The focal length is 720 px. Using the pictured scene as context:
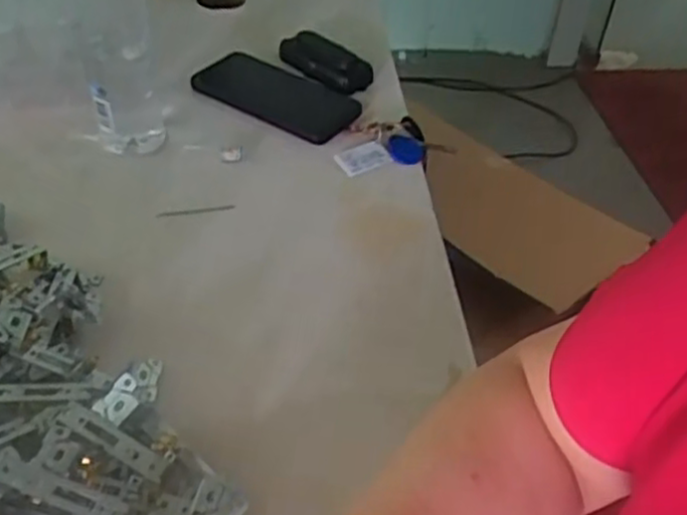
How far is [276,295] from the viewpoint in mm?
534

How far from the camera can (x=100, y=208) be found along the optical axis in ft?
1.952

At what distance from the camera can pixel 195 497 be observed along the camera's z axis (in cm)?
39.3

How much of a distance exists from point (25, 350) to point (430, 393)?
0.847 feet

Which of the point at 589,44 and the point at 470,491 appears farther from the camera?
the point at 589,44

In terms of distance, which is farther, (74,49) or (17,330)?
(74,49)

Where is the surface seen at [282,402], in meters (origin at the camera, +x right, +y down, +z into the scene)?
(-0.039, 0.093, 0.467)

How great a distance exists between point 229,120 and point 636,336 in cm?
47.6

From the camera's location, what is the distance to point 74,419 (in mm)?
417

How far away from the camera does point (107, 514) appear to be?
0.363 meters

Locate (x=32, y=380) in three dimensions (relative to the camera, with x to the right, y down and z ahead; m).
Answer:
(-0.193, 0.076, 0.459)

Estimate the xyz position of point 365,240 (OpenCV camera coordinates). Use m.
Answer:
(0.018, -0.014, 0.598)

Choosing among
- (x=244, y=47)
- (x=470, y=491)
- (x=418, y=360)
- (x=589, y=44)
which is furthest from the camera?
(x=589, y=44)

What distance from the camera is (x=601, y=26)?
238.6 centimetres

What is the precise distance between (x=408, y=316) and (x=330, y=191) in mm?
155

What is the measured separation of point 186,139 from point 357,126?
0.533 ft

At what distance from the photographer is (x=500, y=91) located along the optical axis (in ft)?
8.444

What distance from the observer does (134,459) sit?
0.411 m

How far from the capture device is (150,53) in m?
0.619

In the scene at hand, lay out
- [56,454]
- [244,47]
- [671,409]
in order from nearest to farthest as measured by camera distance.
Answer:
[671,409] < [56,454] < [244,47]

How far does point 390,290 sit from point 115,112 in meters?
0.286

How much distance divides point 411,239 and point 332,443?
215mm
